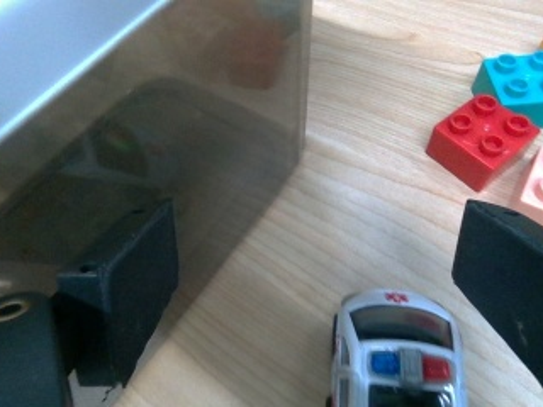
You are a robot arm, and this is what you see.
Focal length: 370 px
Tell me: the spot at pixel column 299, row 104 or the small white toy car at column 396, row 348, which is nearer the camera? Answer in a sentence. The spot at pixel column 299, row 104 and the small white toy car at column 396, row 348 differ in depth, and the closer of them is the small white toy car at column 396, row 348.
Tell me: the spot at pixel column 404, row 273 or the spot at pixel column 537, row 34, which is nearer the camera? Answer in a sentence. The spot at pixel column 404, row 273 and the spot at pixel column 537, row 34 differ in depth, and the closer of them is the spot at pixel column 404, row 273.
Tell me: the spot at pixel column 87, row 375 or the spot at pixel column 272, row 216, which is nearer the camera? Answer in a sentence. The spot at pixel column 87, row 375 and the spot at pixel column 272, row 216 differ in depth, and the closer of them is the spot at pixel column 87, row 375.
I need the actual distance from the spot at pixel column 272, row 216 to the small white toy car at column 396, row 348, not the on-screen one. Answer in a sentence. The spot at pixel column 272, row 216 and the small white toy car at column 396, row 348 sit about 85 millimeters from each other.
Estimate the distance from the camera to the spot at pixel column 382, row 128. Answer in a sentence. The spot at pixel column 382, row 128 has a depth from the camera of 189 millimeters.
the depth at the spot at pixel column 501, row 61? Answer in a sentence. In this image, the depth of the spot at pixel column 501, row 61 is roughly 176 millimeters.
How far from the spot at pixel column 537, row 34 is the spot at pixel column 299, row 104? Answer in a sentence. The vector from the spot at pixel column 299, row 104 to the spot at pixel column 537, row 34 has a length of 161 millimeters.
